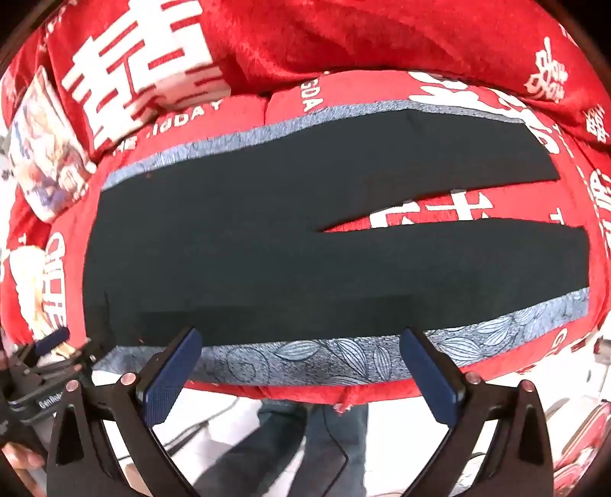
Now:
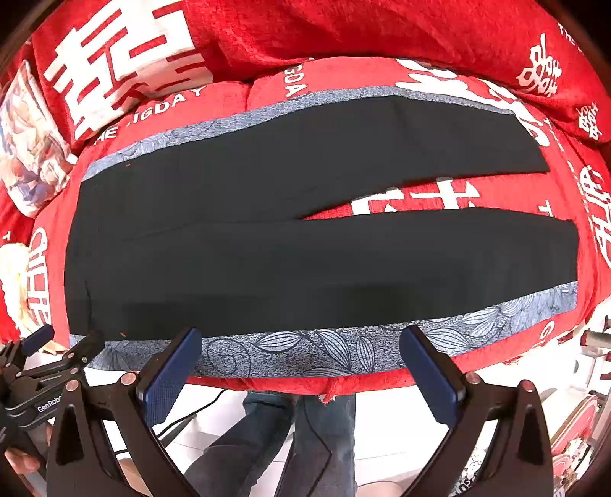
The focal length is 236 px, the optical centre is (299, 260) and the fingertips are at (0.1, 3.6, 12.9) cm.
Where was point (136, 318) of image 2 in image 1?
[151, 323]
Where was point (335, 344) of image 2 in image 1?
[353, 353]
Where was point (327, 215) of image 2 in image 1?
[346, 228]
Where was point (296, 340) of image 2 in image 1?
[315, 349]
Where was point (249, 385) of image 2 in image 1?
[265, 394]
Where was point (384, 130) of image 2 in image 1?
[401, 141]
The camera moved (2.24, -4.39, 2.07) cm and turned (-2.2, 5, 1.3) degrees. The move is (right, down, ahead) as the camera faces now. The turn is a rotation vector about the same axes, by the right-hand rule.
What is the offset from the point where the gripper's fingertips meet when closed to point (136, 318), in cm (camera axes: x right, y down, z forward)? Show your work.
Same point in image 1: (151, 323)
Lens distortion: too large to triangulate
Depth by eye ≈ 23.7 cm
Right of the camera ≈ -20.5 cm
Down from the camera ≈ 7.2 cm
From the fingertips = (right, down, depth) - fingertips = (-20.5, 7.2, 23.7) - (0.1, 3.6, 12.9) = (-20.6, 3.6, 10.8) cm
Between the fingers? no
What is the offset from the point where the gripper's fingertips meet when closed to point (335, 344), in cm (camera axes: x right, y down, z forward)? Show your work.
Same point in image 1: (353, 353)
Lens distortion: small
With the camera's turn undone = (353, 353) rotated by (2.2, -5, -1.3) degrees = (333, 340)
Shift in y = 340 - 344 = -4 px, too small to triangulate
Depth by eye ≈ 22.9 cm
Right of the camera ≈ 3.7 cm
Down from the camera ≈ 8.6 cm
From the fingertips = (right, down, depth) - fingertips = (3.7, 8.6, 22.9) - (0.1, 3.6, 12.9) = (3.6, 5.0, 10.0) cm
Between the fingers? no
